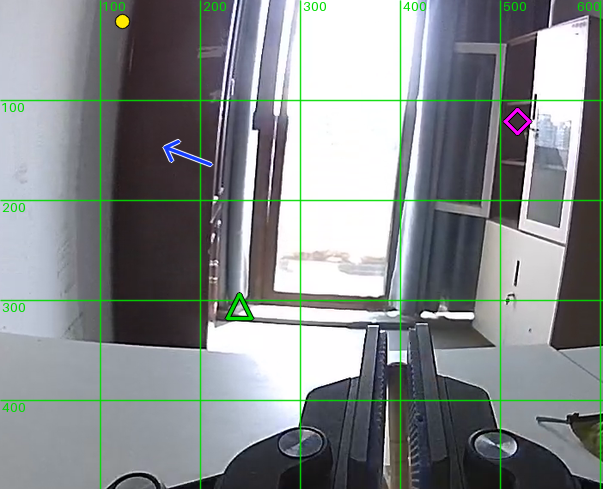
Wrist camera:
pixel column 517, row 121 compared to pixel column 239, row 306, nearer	pixel column 517, row 121
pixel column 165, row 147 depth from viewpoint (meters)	2.16
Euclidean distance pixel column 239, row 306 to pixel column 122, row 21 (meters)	1.93
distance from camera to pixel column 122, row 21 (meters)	1.93
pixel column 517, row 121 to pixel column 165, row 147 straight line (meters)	1.85
